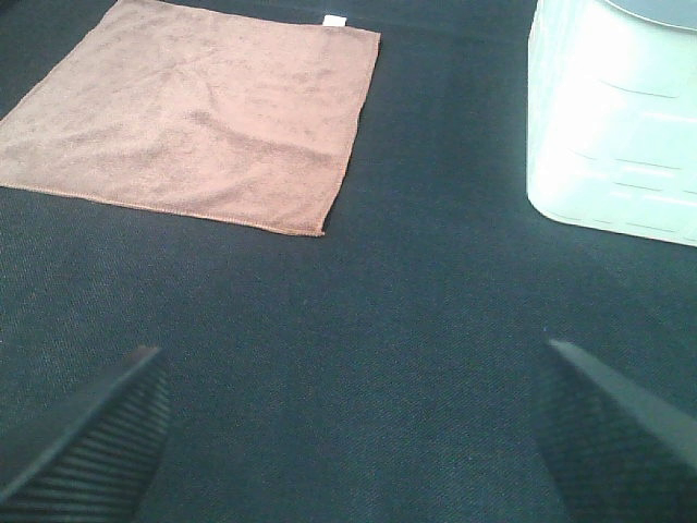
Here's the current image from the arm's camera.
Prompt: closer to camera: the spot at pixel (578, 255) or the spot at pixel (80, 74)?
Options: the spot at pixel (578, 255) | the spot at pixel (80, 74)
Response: the spot at pixel (578, 255)

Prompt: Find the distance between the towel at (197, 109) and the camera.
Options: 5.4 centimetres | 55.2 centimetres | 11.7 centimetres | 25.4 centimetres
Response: 55.2 centimetres

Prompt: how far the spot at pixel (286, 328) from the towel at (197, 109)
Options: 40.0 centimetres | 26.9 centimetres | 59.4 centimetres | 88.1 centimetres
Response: 26.9 centimetres

